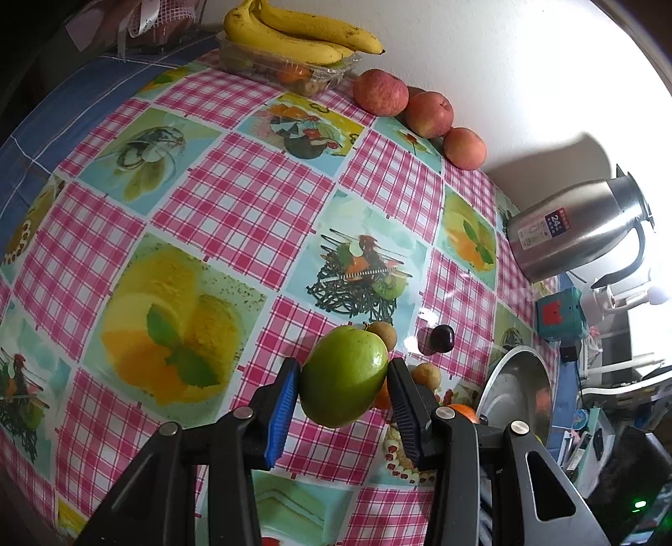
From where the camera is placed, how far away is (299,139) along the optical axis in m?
0.231

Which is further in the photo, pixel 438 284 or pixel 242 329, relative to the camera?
pixel 438 284

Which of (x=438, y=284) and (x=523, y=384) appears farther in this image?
(x=523, y=384)

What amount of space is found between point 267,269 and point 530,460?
0.193m

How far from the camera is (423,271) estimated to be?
9.99 inches

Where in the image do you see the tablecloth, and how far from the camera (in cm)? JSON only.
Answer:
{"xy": [235, 198], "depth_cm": 19.3}

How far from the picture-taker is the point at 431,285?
0.254 metres

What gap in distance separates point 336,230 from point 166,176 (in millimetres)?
165

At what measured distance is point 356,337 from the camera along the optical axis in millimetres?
114

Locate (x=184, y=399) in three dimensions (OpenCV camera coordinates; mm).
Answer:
(-106, 71, 143)

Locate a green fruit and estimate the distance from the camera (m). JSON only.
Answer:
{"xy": [345, 376], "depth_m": 0.104}

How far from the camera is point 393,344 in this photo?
0.198 metres

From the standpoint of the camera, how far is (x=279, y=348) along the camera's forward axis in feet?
0.591

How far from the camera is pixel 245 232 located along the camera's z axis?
19.0 centimetres

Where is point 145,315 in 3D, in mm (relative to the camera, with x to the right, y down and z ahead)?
(-138, 14, 144)

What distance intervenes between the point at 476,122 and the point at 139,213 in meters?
0.475

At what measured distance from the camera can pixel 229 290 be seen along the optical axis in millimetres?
175

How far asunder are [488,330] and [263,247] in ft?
0.880

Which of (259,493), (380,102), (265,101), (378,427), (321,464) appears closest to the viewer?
(259,493)
